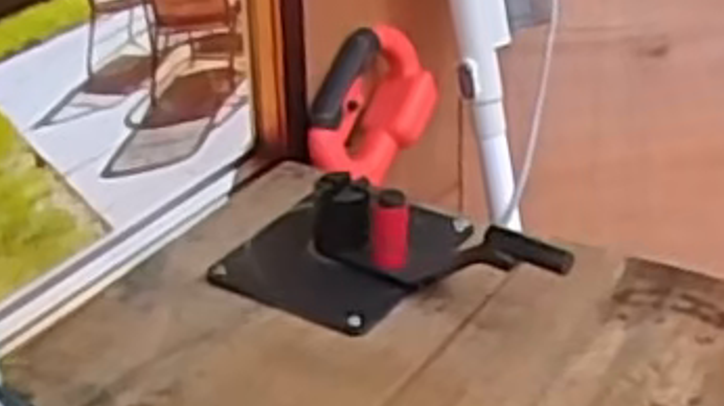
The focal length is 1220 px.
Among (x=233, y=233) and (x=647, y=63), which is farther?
(x=647, y=63)

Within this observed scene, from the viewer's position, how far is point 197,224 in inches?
43.71

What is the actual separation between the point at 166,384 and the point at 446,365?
21.0 centimetres

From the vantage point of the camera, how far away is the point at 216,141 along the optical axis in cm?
111.7

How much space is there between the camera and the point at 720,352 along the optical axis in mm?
942

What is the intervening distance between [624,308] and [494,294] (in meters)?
0.10

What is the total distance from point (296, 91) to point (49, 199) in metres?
0.34

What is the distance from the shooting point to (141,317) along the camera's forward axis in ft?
3.27

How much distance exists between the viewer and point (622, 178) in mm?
1543

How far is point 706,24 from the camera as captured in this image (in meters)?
1.46

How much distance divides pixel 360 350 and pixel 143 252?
22.5 cm

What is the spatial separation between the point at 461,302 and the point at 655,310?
0.480ft

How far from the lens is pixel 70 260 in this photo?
98.6cm

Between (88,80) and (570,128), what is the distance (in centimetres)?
70.1

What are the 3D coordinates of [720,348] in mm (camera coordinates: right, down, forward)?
(259, 105, 949)

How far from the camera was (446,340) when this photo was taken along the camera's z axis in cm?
96.6

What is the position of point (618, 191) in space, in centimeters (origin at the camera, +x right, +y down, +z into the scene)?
(30.8, -1.5, 155.2)

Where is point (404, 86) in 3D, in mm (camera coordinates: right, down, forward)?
(43, -119, 1269)

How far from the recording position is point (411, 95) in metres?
1.27

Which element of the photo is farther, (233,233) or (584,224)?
(584,224)
